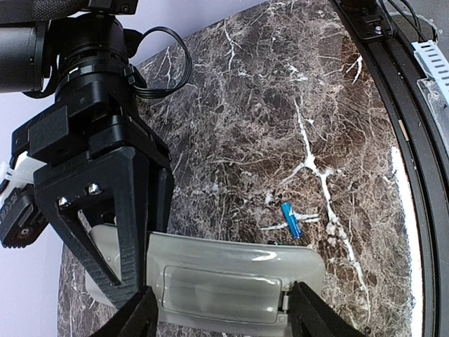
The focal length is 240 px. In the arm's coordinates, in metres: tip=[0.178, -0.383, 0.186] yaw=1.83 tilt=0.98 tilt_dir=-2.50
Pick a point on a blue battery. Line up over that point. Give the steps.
Blue battery: at (293, 226)
Going straight down, the gripper lands at: (233, 295)
Gap right in the image: about -0.004 m
Gap up in the image: about 0.063 m
Image right, in the arm's axes = (cos(yaw), sin(yaw)) = (cos(1.83), sin(1.83)) = (-0.256, 0.967)
Image up, in the arm's axes = (-sin(yaw), cos(yaw)) = (-0.967, -0.256)
Move = gap right * image right + gap up * image up = -0.004 * (-0.256, 0.967) + 0.063 * (-0.967, -0.256) = (-0.060, -0.020) m
Target = tip + move = (0.178, -0.383) + (-0.060, -0.020) = (0.118, -0.403) m
Distance to move = sqrt((-0.060)^2 + (-0.020)^2) = 0.063 m
Lined up before moving (within 0.02 m)? 0.063 >= 0.02, so no
